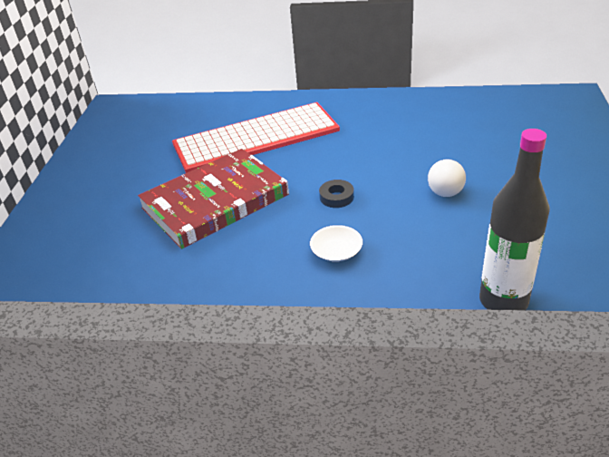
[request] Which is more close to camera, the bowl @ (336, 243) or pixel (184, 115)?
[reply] bowl @ (336, 243)
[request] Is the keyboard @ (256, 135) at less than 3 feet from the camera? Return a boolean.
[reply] False
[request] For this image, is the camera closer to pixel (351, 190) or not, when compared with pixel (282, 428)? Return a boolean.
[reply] False
